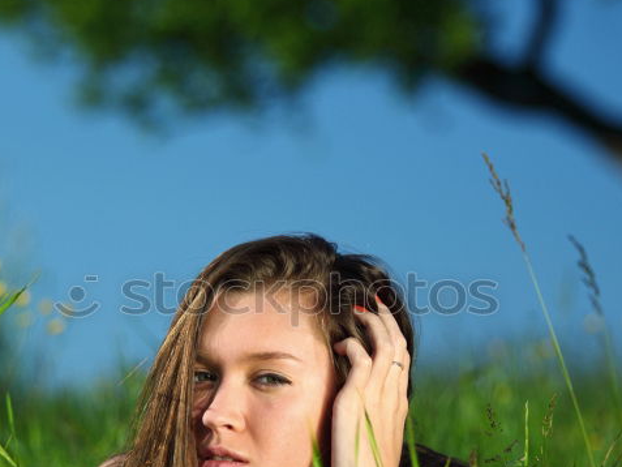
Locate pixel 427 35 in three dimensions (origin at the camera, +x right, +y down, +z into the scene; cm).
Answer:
(137, -233, 1403)

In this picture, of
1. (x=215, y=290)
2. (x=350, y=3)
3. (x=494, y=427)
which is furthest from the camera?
(x=350, y=3)

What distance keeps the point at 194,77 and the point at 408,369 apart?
13240 mm

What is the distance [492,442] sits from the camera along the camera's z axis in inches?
161

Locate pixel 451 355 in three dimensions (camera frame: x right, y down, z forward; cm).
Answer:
(80, 70, 665)

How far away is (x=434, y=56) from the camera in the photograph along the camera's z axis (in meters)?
14.3

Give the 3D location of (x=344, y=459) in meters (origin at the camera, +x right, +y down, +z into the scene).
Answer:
(0.08, 0.52, 2.68)

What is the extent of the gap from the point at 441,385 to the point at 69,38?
35.5ft

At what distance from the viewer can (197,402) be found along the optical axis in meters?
2.98

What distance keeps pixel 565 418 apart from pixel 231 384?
16.7 feet

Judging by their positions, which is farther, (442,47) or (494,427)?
(442,47)

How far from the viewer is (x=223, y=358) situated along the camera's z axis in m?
2.87

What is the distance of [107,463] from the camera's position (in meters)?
3.27

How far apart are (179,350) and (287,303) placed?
1.02 ft

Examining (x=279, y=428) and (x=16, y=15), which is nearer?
(x=279, y=428)

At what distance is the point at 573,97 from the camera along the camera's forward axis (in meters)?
15.7

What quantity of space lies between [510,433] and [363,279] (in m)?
1.72

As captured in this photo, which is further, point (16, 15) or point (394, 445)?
point (16, 15)

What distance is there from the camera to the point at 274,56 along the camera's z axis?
14.2 metres

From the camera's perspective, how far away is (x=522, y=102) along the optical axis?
15.6 metres

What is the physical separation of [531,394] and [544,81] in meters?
9.64

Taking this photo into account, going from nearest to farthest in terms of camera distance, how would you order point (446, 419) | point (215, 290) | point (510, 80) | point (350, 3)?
point (215, 290)
point (446, 419)
point (350, 3)
point (510, 80)

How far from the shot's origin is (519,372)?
500 centimetres
